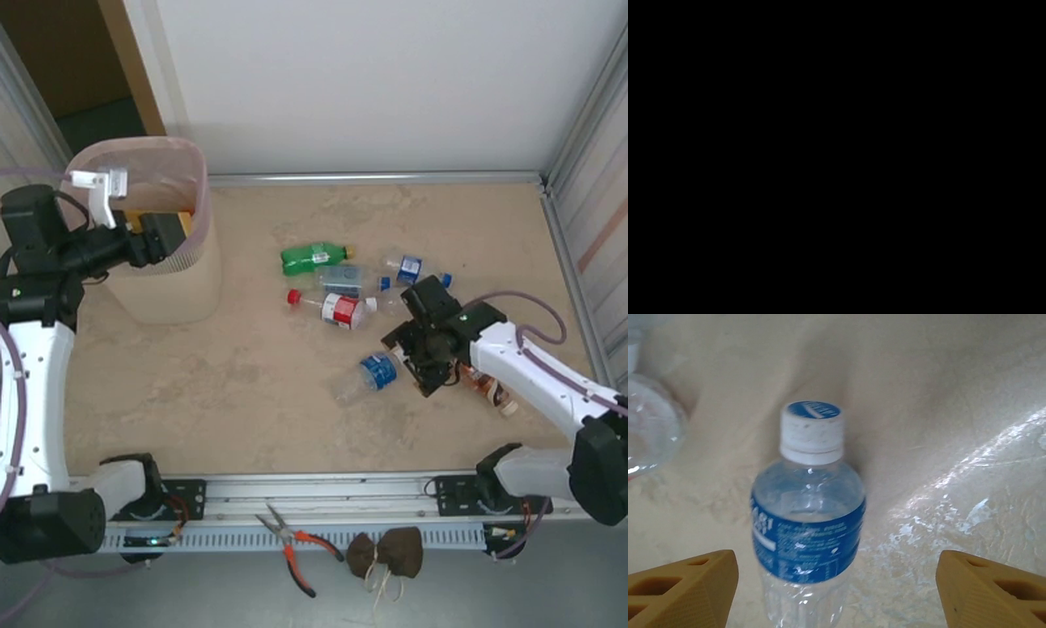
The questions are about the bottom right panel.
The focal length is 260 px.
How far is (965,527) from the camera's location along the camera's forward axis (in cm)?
16.0

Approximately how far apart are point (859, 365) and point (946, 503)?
95 millimetres

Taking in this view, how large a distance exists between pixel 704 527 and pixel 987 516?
0.248 m

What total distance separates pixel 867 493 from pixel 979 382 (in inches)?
3.55

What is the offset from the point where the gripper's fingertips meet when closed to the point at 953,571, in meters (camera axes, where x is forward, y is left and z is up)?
(-0.012, -0.037, 0.001)

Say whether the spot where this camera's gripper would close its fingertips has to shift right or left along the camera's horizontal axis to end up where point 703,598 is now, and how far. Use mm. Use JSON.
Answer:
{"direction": "left", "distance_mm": 38}

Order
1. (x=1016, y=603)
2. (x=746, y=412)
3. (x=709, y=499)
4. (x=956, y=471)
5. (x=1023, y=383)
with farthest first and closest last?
1. (x=709, y=499)
2. (x=746, y=412)
3. (x=956, y=471)
4. (x=1023, y=383)
5. (x=1016, y=603)

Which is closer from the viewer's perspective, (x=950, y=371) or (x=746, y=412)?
(x=950, y=371)

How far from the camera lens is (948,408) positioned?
13.0 cm

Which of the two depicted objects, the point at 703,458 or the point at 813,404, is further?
the point at 703,458

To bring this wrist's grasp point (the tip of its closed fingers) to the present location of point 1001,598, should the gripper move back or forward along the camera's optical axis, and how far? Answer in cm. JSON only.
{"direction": "back", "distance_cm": 3.4}

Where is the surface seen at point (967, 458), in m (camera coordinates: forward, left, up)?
(0.138, -0.072, 0.006)

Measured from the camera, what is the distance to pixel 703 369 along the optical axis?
0.167m

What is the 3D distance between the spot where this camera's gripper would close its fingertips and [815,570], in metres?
0.046

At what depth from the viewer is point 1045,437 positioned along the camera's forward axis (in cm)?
12.2

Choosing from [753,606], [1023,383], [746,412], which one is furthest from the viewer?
[753,606]

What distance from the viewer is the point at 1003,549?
15.8cm

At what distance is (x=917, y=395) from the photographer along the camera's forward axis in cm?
13.2

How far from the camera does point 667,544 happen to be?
0.302 m

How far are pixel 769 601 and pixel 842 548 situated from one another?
2.88 inches

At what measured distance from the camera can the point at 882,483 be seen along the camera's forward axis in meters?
0.164

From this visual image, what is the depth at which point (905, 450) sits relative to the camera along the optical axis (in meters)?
0.148

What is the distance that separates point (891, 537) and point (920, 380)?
0.108 metres

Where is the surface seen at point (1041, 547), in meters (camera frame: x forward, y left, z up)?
(0.149, -0.120, -0.045)

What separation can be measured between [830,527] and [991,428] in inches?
3.68

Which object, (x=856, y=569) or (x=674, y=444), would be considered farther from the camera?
(x=856, y=569)

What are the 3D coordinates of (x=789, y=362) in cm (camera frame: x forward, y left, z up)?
(14.6, 2.6, 6.1)
